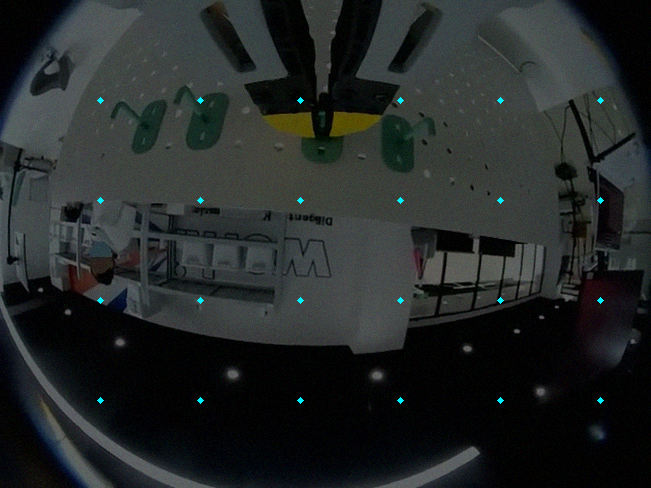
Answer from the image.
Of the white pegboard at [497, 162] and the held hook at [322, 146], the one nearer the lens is the held hook.
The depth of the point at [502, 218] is 0.15 m.
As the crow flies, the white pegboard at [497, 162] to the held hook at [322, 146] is 0.18 m.
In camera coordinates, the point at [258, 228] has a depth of 2.45 m.
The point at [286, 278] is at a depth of 2.52 m.
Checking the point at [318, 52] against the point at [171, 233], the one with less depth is the point at [318, 52].
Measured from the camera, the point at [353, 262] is 2.63 m away.
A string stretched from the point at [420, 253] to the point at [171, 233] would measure 3.10 m.
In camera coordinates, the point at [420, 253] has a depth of 2.40 m.
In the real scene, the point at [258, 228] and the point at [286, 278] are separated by 0.68 m, point to point.
